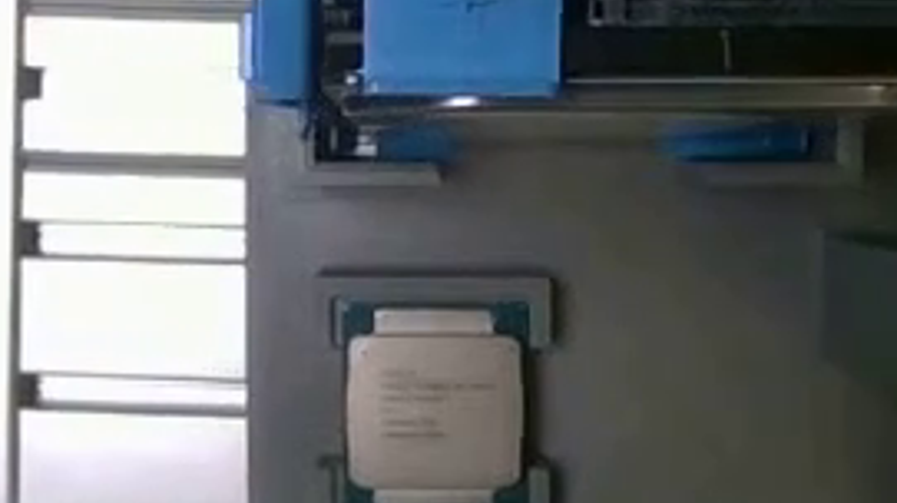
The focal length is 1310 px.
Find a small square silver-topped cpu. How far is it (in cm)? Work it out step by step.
Pixel: (431, 402)
Edge pixels: (345, 415), (521, 415)
Size in pixels = 521 - 345 = 176 px
Actual size ~ 4.2 cm
Distance = focal length * actual size / size in pixels = 1310 * 4.2 / 176 = 31.3 cm
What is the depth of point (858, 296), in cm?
29.9
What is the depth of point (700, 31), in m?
0.18
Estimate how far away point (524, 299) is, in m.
0.32
